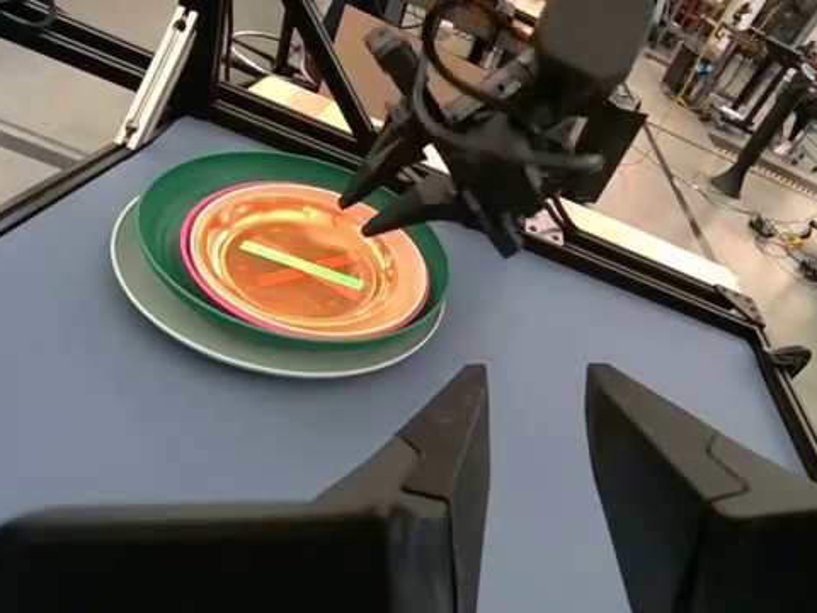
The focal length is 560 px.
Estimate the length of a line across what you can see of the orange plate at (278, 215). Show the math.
Real size ≈ 18.2 cm
Edge pixels: (189, 238), (427, 286)
Size in the image = √((427 - 189)² + (286 - 238)²) = 243 px
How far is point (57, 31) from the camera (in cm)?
59.1
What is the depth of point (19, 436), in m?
0.293
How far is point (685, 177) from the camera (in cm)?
379.7
